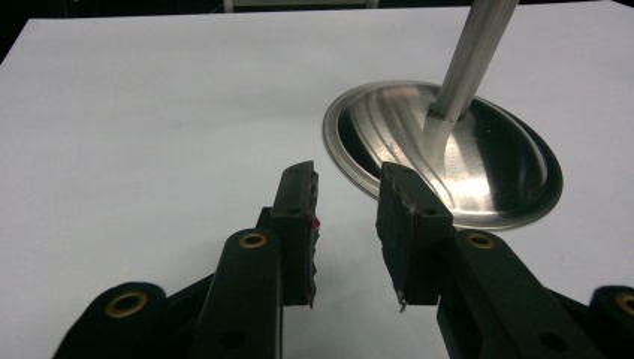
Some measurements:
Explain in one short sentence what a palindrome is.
A palindrome is a word or phrase that reads the same forwards and backwards.
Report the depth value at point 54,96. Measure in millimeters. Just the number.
210
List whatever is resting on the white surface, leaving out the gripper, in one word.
Stand
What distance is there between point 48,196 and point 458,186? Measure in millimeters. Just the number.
201
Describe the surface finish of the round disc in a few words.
Shiny, with light and dark reflections
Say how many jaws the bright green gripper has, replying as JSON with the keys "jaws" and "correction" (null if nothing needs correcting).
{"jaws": 2, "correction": "The gripper is black, not bright green."}
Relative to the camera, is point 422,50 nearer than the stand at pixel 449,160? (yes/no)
No.
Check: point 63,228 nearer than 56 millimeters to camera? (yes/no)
No.
